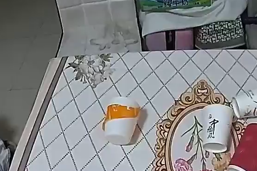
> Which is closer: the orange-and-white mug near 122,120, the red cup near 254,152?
The red cup.
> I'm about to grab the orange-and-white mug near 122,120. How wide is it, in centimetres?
Around 7.6 centimetres.
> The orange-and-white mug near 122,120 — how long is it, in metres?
Around 0.110 metres.
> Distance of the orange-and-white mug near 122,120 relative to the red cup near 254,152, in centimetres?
Around 29.4 centimetres.
